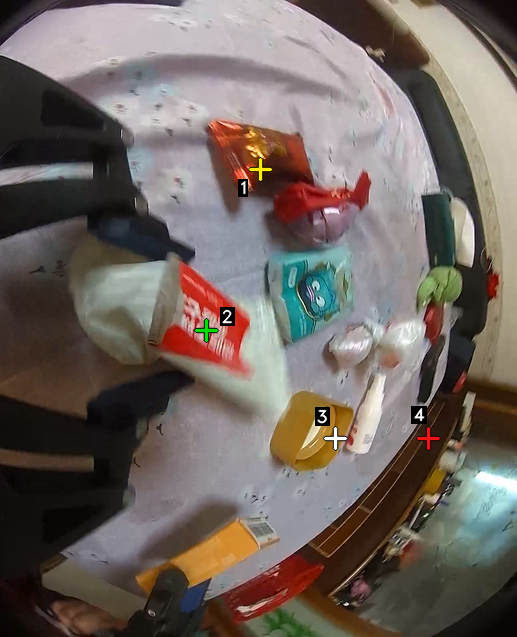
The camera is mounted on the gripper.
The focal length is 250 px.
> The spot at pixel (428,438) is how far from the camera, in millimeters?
Approx. 748 millimetres.
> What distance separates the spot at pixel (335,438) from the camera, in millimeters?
Approx. 201 millimetres.
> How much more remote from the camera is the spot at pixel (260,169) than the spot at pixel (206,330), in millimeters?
Approx. 21 millimetres.
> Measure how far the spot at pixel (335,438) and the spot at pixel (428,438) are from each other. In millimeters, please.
Approx. 960 millimetres.
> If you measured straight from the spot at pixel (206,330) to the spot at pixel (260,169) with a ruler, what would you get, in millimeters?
Approx. 94 millimetres.
